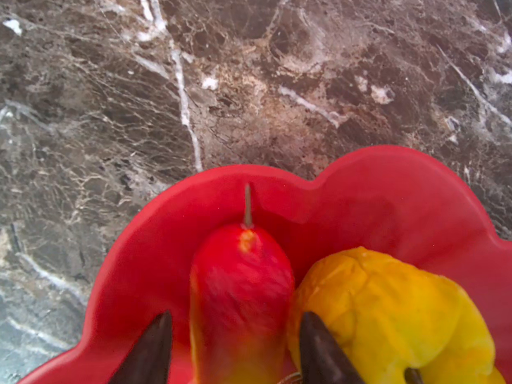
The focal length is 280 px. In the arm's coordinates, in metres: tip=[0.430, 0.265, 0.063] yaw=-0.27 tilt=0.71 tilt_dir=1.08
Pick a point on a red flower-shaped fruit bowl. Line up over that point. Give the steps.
Red flower-shaped fruit bowl: at (386, 200)
Where the gripper would land: (230, 324)
Gap right in the picture: about 0.073 m
Gap up in the picture: about 0.041 m
Picture right, in the arm's axes = (cos(yaw), sin(yaw)) = (cos(-0.27), sin(-0.27)) = (0.964, -0.267)
Picture up, in the arm's axes = (-sin(yaw), cos(yaw)) = (0.267, 0.964)
Move = gap right * picture right + gap up * picture up = 0.073 * (0.964, -0.267) + 0.041 * (0.267, 0.964) = (0.081, 0.020) m
Goal = tip + move = (0.430, 0.265) + (0.081, 0.020) = (0.511, 0.285) m
Length of the move = sqrt(0.081^2 + 0.020^2) = 0.083 m
Lined up before the move (within 0.02 m)? 0.083 >= 0.02, so no
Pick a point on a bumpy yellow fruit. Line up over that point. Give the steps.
Bumpy yellow fruit: at (400, 317)
Where the gripper would land: (230, 324)
Gap right in the picture: about 0.051 m
Gap up in the picture: about 0.004 m
Picture right, in the arm's axes = (cos(yaw), sin(yaw)) = (cos(-0.27), sin(-0.27)) = (0.964, -0.267)
Picture up, in the arm's axes = (-sin(yaw), cos(yaw)) = (0.267, 0.964)
Move = gap right * picture right + gap up * picture up = 0.051 * (0.964, -0.267) + 0.004 * (0.267, 0.964) = (0.050, -0.010) m
Goal = tip + move = (0.430, 0.265) + (0.050, -0.010) = (0.480, 0.255) m
Length of the move = sqrt(0.050^2 + (-0.010)^2) = 0.051 m
Lined up before the move (within 0.02 m)? 0.051 >= 0.02, so no
